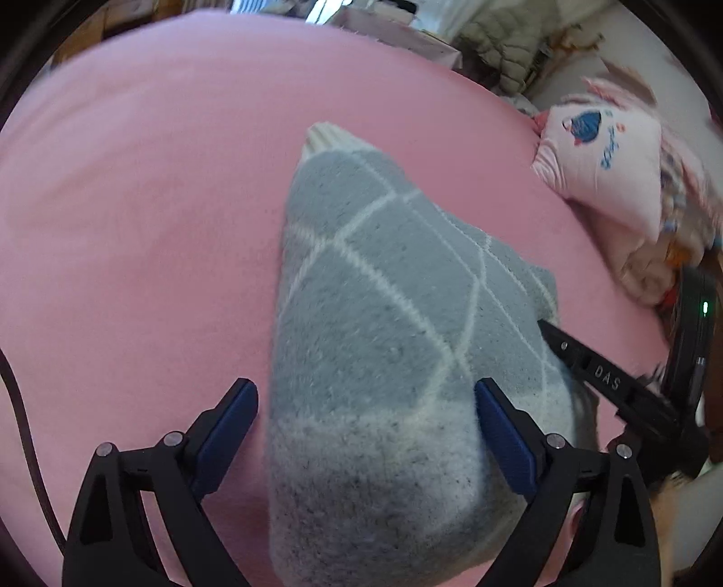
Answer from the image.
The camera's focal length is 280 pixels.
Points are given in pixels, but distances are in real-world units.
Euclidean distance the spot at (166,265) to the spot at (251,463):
11.9 cm.
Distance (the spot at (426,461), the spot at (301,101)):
37.8 cm.
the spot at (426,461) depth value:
9.1 cm.
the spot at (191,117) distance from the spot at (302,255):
23.0 cm.
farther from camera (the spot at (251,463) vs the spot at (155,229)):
The spot at (155,229).
